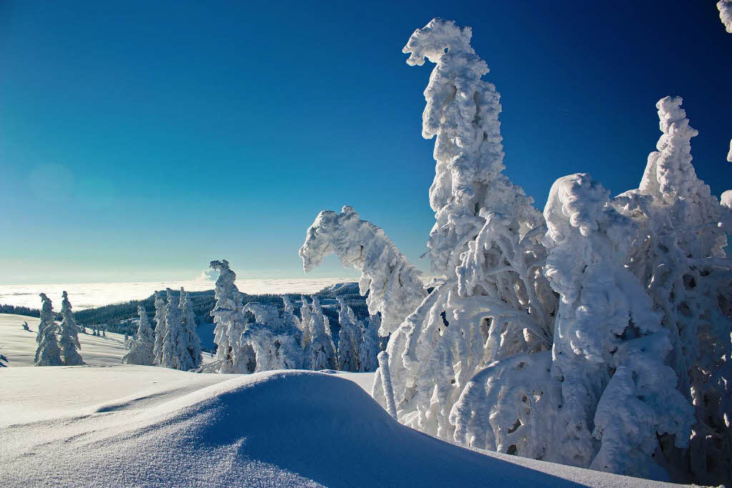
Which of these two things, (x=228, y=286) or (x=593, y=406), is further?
(x=228, y=286)

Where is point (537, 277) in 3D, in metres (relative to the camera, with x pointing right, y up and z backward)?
(3.05, -0.60, -6.41)

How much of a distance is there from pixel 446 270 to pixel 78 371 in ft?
34.0

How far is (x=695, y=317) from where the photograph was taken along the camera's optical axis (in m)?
5.71

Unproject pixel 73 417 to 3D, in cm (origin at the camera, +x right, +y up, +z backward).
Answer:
(-264, -157, -326)

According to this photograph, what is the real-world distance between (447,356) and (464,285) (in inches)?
47.7

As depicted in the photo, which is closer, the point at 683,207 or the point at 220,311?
the point at 683,207

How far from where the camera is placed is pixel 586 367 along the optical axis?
4715 millimetres

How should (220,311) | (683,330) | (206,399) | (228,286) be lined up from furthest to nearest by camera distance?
1. (228,286)
2. (220,311)
3. (683,330)
4. (206,399)

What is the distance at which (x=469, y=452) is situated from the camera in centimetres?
312

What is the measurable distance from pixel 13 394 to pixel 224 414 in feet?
18.1

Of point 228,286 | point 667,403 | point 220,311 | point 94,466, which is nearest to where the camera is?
point 94,466

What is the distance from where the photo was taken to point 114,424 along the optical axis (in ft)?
9.48

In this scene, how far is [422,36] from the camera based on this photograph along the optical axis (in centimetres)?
737

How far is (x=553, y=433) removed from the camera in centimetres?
477

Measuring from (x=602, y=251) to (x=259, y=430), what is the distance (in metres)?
4.46

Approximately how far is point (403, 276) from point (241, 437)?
541 cm

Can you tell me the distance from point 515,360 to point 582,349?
95cm

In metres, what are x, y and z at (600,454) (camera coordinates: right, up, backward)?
(2.71, -2.43, -4.18)

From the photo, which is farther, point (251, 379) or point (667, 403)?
point (667, 403)

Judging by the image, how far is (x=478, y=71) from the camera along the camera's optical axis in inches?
282

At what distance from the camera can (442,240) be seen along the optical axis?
6.74m

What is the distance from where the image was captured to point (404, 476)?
2432mm
